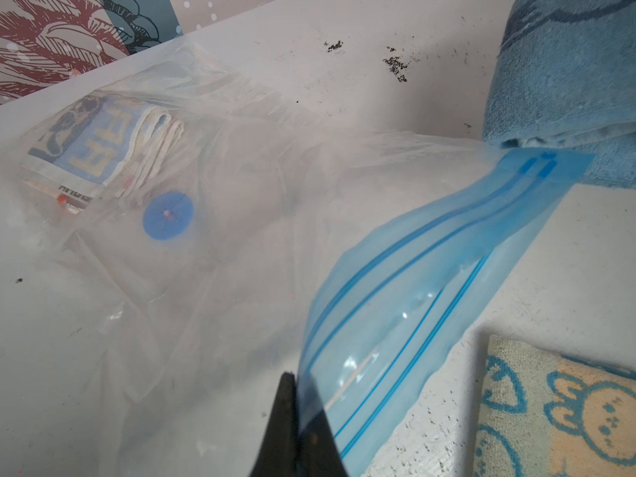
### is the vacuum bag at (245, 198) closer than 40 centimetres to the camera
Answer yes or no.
Yes.

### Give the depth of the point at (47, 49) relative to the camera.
The point at (47, 49) sits about 33.2 centimetres away.

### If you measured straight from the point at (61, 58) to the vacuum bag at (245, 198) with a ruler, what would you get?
I get 35.4 centimetres.

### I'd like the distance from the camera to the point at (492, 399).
Depth: 21.7 centimetres.

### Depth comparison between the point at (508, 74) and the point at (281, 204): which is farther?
The point at (281, 204), by depth.

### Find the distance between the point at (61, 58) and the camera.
Estimated at 34.6 centimetres.

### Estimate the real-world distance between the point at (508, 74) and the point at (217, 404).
Looks like 33.0 centimetres.

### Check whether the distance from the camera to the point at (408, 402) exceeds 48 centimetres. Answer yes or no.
No.

